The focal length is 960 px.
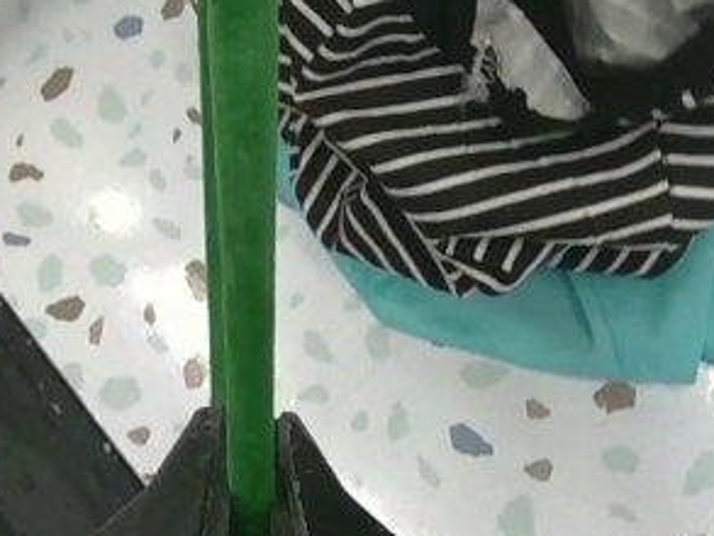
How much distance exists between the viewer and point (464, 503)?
1.305 ft

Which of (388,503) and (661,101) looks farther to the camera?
(388,503)

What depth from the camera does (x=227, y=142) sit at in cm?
9.1

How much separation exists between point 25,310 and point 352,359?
0.538 ft

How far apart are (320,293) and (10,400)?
0.159 meters

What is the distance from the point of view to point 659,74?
0.947ft

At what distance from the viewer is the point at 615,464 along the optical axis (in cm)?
38.9

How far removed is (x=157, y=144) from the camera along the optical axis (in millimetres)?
453

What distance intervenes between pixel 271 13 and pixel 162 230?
0.370 metres

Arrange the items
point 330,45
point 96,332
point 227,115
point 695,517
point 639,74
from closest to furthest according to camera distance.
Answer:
point 227,115 < point 330,45 < point 639,74 < point 695,517 < point 96,332

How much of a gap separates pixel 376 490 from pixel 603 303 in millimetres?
121

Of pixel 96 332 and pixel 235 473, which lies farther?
pixel 96 332

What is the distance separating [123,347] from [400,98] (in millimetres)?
209

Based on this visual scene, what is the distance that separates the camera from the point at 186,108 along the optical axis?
45.3 centimetres

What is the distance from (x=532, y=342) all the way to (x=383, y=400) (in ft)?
0.221

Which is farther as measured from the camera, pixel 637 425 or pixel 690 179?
pixel 637 425

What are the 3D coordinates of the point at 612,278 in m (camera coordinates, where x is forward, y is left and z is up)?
(0.382, -0.098, -0.005)

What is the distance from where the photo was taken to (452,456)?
0.402 meters

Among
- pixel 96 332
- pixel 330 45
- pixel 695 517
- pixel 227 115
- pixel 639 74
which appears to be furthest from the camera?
pixel 96 332

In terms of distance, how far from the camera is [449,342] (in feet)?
1.324

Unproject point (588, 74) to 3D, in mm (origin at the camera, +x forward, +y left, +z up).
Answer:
(300, -69, 58)

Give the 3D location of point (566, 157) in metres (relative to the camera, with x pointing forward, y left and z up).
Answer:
(0.307, -0.064, 0.034)

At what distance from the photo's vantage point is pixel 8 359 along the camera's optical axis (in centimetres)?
44.9
